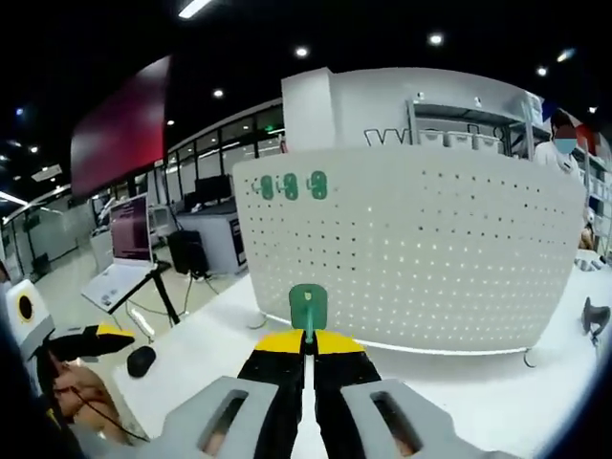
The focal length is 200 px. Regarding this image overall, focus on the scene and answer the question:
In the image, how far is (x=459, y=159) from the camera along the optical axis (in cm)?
20.0

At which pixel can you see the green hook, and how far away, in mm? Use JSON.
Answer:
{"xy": [308, 306], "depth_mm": 126}

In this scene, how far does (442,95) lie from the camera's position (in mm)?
1695

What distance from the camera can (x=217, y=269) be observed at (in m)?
2.35

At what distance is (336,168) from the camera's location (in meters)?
0.29

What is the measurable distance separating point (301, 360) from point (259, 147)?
404.8cm

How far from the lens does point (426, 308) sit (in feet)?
0.94

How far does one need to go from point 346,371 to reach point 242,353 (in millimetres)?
390

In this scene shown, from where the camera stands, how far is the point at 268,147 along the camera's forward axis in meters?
3.50

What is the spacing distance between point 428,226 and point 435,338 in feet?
0.74

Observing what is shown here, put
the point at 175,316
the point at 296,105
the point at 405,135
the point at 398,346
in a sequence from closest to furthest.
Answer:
the point at 398,346 → the point at 175,316 → the point at 405,135 → the point at 296,105

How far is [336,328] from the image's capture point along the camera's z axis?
39.2cm

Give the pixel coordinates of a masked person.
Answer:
(564,143)

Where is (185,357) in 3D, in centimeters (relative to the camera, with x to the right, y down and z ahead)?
(-28.1, 27.3, 33.3)

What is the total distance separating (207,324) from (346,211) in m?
0.45

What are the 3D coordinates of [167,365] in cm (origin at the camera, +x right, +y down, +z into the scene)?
(-31.5, 28.8, 29.7)

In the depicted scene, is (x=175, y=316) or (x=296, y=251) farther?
(x=175, y=316)

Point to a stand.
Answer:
[124,277]

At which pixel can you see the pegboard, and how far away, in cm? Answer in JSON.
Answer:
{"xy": [411, 258], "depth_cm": 27.7}

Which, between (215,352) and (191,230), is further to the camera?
(191,230)

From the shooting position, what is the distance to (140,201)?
1.628 feet
